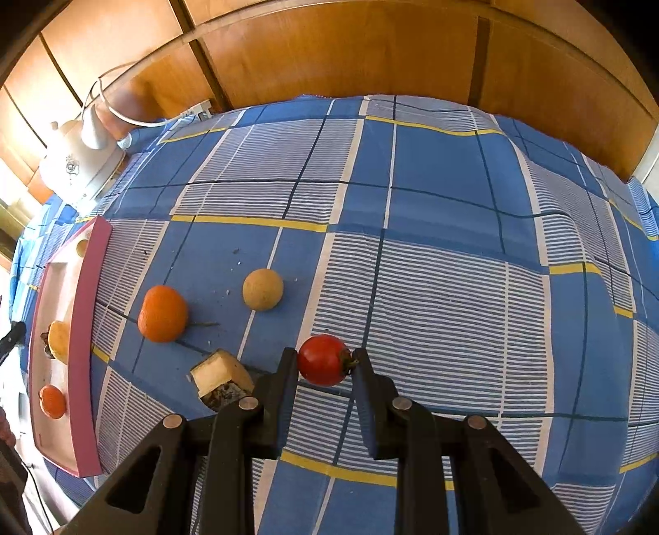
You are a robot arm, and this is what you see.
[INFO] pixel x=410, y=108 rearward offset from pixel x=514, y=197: 68 mm
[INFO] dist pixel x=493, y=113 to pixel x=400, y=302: 324 mm
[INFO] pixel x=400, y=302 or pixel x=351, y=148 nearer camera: pixel x=400, y=302
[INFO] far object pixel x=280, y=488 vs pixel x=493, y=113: pixel x=493, y=113
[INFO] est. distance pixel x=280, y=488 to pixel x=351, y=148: 275 mm
